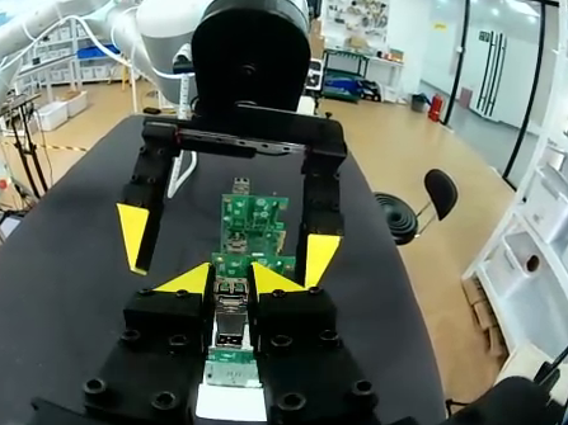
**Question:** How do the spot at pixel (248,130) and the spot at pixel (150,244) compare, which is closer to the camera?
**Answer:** The spot at pixel (150,244).

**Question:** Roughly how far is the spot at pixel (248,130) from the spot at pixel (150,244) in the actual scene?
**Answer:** 9.3 cm.

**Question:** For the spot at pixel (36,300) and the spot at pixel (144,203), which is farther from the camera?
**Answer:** The spot at pixel (36,300).

